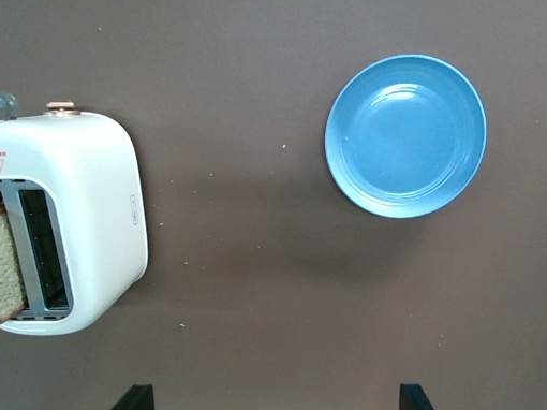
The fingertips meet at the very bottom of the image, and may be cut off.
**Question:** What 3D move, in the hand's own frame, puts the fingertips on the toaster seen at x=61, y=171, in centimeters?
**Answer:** Move the gripper 21.8 cm to the left, 10.3 cm up and 23.2 cm forward.

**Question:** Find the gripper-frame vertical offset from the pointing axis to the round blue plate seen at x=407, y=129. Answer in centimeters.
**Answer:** It's 16.4 cm up in the gripper's frame.

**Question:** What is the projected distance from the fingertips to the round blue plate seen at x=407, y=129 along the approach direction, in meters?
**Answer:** Around 0.376 m to go.

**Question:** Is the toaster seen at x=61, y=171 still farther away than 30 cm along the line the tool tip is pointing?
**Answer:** nope

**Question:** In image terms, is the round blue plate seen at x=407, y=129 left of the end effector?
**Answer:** nope

